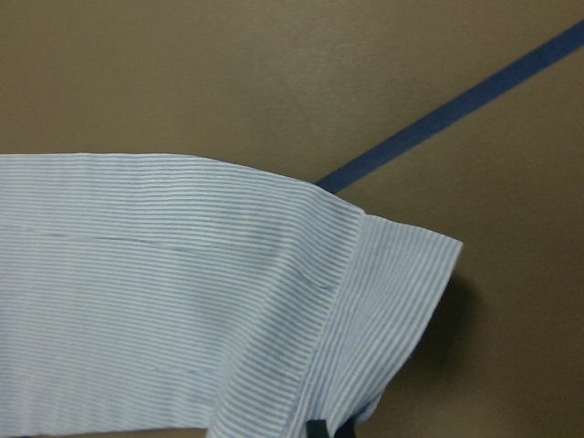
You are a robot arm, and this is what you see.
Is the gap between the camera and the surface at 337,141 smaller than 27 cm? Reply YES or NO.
YES
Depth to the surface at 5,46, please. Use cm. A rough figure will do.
29 cm
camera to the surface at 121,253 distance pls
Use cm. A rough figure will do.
24 cm
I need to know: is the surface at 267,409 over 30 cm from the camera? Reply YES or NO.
NO
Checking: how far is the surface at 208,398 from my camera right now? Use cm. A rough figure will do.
21 cm
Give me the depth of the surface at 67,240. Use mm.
252 mm
